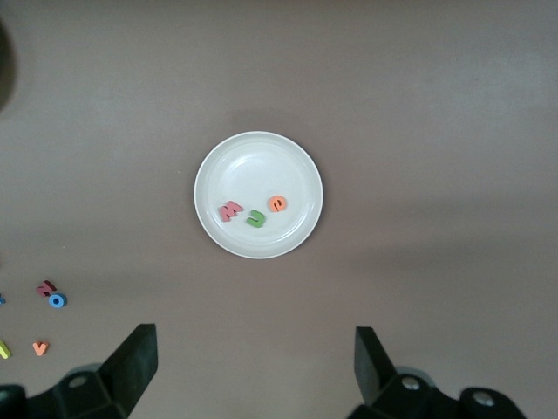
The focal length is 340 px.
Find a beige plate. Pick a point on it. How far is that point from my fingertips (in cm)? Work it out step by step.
Where the fingertips would meet: at (259, 333), depth ≈ 16.4 cm
Beige plate: at (257, 161), depth ≈ 52.9 cm
Ahead = object depth - fingertip depth = 52.9 - 16.4 = 36.5 cm
Right of the fingertips ≈ -2.6 cm
Down from the fingertips ≈ -13.8 cm
Distance = sqrt(ahead^2 + right^2 + down^2) = sqrt(36.5^2 + (-2.6)^2 + (-13.8)^2) = 39.1 cm
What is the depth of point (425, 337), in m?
0.584
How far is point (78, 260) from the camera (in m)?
0.573
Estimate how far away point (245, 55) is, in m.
0.505
